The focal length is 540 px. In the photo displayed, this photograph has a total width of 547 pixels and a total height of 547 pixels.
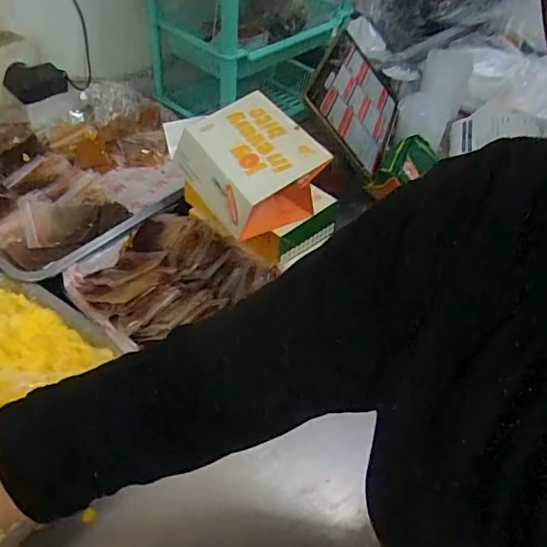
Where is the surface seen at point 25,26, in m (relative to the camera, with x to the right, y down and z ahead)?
(-0.410, -0.409, 0.892)

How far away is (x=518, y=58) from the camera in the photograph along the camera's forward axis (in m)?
1.160

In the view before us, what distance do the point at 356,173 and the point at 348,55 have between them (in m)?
0.189

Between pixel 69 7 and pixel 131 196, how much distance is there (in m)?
0.346

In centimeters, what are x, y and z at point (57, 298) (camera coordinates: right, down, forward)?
(-25.1, 2.9, 62.7)

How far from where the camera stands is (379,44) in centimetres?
108.8

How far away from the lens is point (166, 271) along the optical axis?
643mm

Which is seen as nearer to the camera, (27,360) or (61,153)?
(27,360)

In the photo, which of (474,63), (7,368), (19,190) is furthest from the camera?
(474,63)

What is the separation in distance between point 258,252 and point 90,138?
384mm

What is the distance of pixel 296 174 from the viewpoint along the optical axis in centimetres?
61.8

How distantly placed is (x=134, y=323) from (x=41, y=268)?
0.162 meters

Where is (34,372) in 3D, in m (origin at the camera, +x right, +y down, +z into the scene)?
(-0.253, 0.105, 0.571)

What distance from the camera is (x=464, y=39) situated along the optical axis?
1.199 meters

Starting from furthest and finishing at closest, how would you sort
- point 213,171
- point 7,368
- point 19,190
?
point 19,190 → point 213,171 → point 7,368

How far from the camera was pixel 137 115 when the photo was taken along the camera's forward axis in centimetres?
91.1

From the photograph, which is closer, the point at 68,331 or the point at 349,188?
the point at 68,331

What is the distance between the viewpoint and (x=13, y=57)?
2.487ft

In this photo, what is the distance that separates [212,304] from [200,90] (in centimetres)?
54.5

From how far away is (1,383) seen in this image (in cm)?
57.2

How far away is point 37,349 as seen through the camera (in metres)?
0.599

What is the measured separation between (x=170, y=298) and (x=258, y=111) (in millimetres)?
267

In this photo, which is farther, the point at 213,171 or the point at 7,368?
the point at 213,171
